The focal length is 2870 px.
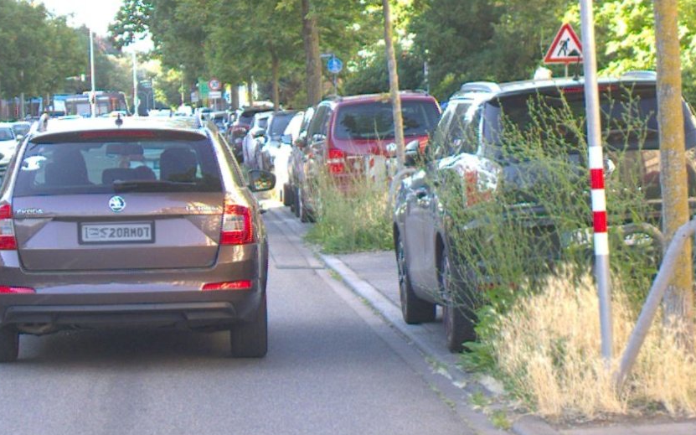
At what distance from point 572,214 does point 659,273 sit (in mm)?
731

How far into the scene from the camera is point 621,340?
14067 mm

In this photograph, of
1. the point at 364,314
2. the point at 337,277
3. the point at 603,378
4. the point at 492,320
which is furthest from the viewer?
the point at 337,277

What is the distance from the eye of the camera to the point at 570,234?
635 inches

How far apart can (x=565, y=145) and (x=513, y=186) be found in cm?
53

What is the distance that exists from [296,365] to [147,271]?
129 centimetres

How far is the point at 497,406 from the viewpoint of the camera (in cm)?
1413

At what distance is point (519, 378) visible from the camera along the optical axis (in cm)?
1478

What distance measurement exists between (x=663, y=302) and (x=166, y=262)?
2.72 metres

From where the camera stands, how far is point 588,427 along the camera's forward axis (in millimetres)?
13159

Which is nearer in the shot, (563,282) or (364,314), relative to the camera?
(563,282)

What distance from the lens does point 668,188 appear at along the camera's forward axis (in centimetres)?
1609

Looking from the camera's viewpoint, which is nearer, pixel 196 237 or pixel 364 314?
pixel 196 237

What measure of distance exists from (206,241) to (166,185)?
383 millimetres

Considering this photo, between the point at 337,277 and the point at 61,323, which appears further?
the point at 337,277

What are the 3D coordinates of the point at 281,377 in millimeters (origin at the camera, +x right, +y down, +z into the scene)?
(-373, 892, 16187)

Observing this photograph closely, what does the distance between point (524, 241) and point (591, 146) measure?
25.0 inches

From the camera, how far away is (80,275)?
1587cm

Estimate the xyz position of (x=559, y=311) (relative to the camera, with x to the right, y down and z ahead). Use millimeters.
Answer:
(1079, 475, 14788)

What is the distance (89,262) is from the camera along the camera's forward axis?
1584cm

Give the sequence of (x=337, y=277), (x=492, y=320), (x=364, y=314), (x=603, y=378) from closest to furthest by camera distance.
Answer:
(x=603, y=378) < (x=492, y=320) < (x=364, y=314) < (x=337, y=277)

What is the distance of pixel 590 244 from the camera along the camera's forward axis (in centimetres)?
1625

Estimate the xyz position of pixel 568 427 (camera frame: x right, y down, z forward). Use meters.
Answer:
(1.00, 0.95, 13.21)
